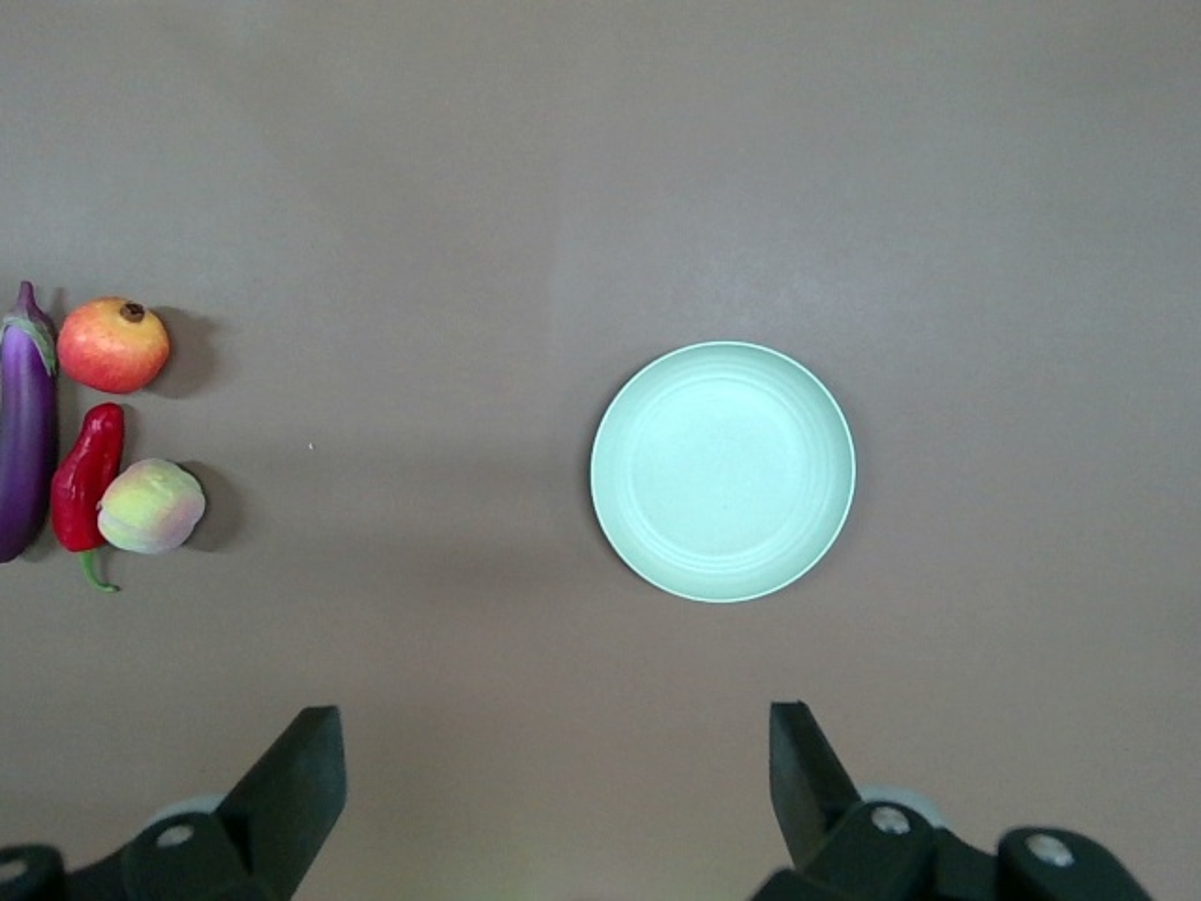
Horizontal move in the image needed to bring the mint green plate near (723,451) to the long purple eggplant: left.
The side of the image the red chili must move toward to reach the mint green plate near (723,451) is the right.
